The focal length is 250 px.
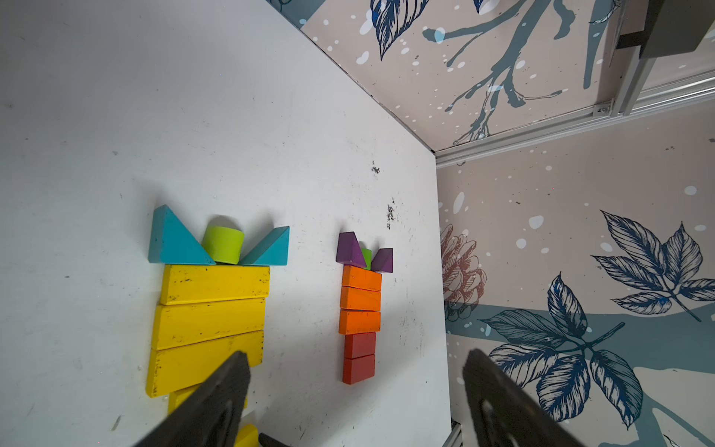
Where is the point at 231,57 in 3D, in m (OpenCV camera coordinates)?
(-0.137, -0.166, 0.277)

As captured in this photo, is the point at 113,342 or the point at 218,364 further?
the point at 218,364

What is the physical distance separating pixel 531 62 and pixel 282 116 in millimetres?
486

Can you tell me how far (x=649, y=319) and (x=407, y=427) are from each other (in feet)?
1.668

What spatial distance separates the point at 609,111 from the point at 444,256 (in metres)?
0.498

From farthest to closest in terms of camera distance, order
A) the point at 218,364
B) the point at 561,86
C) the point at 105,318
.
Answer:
the point at 561,86, the point at 218,364, the point at 105,318

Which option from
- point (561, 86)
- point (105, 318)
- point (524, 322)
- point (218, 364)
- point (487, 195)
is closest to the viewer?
point (105, 318)

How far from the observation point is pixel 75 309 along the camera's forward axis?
0.167 metres

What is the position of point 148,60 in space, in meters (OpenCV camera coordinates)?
(-0.178, -0.127, 0.215)

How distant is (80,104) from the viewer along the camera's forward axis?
0.180m

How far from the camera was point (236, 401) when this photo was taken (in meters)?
0.085

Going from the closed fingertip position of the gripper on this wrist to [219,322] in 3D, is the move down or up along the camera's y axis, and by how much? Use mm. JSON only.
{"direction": "down", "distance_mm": 36}

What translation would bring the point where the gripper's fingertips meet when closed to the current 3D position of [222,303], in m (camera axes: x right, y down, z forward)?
(-0.121, 0.021, 0.132)

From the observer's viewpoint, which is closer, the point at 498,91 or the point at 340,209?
the point at 340,209

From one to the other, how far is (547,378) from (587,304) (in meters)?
0.185

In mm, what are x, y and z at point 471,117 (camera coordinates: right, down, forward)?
(298, -242, 646)

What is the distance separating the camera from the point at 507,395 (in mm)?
71

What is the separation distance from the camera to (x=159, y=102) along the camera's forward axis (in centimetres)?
21.8

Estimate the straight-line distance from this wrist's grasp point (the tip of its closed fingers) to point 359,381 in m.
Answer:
0.319

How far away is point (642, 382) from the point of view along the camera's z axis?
483 mm

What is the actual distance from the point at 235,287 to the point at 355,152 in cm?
29.1

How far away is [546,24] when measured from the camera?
408 mm

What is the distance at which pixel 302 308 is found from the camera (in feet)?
1.034

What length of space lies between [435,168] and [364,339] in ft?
1.802

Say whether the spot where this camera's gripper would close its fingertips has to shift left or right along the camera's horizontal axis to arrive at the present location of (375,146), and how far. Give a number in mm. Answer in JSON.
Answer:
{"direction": "right", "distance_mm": 40}

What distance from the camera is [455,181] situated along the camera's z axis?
797 mm

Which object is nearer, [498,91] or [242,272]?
[242,272]
